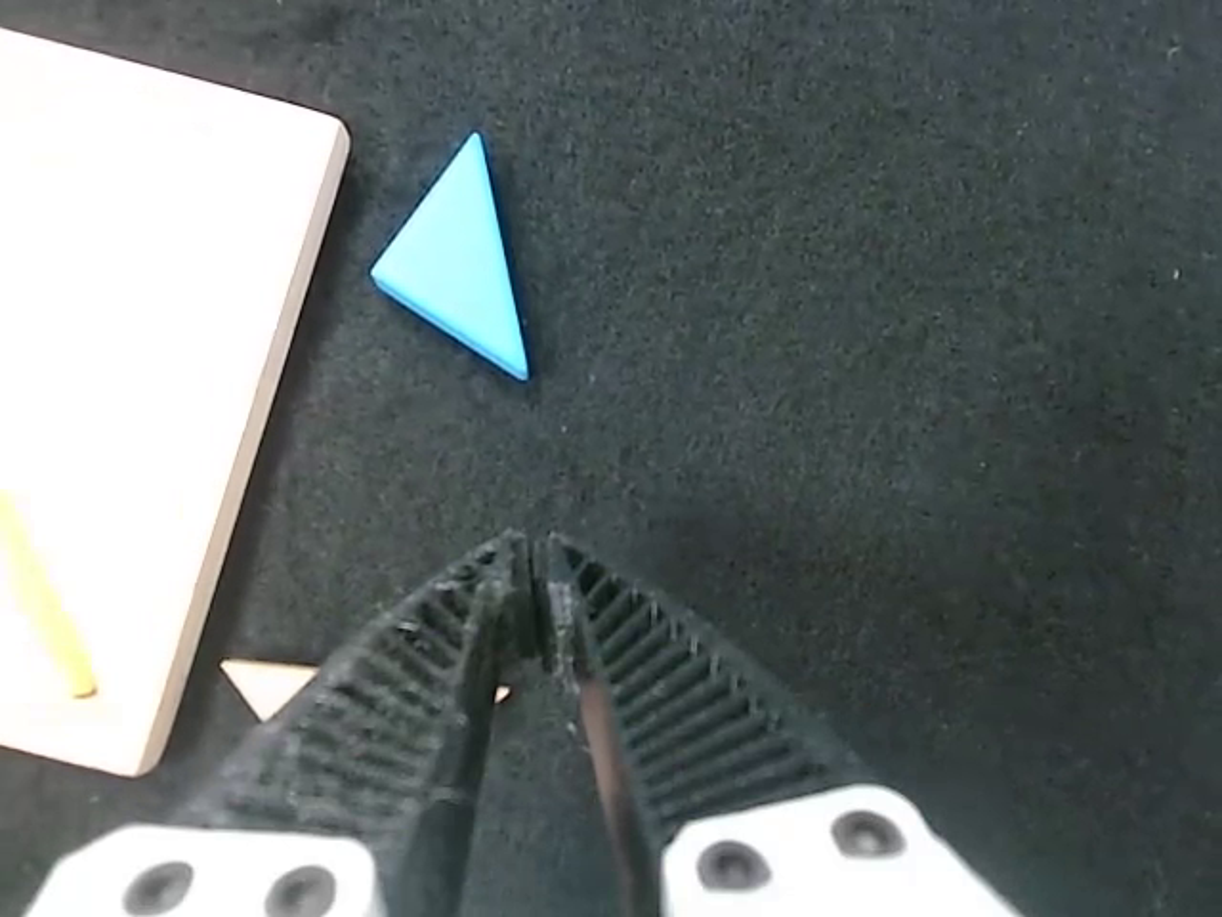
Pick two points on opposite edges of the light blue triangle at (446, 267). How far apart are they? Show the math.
True size ≈ 2.5 cm
Opposite edges: (374, 283), (507, 255)
Apparent size = √((507 − 374)² + (283 − 255)²) = 136 px
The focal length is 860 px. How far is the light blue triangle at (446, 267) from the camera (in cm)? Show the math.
Distance = focal length × true size / apparent size = 860 × 2.5 / 136 = 15.8 cm
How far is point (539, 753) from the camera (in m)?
0.154
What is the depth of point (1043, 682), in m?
0.162
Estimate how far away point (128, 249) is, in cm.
15.7
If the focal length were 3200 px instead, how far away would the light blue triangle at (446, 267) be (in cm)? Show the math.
Distance = focal length × true size / apparent size = 3200 × 2.5 / 136 = 58.8 cm
